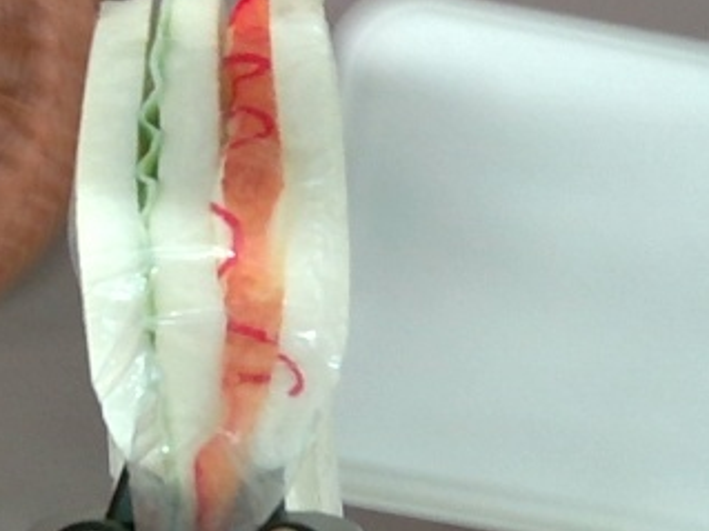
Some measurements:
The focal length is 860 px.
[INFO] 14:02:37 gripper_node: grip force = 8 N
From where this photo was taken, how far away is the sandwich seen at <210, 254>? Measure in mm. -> Somewhere near 132 mm.
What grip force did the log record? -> 8 N
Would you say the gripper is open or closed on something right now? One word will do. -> Closed
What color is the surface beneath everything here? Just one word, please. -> Gray
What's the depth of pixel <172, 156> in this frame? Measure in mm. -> 137 mm or so.
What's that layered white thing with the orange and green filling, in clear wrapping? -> A wrapped sandwich
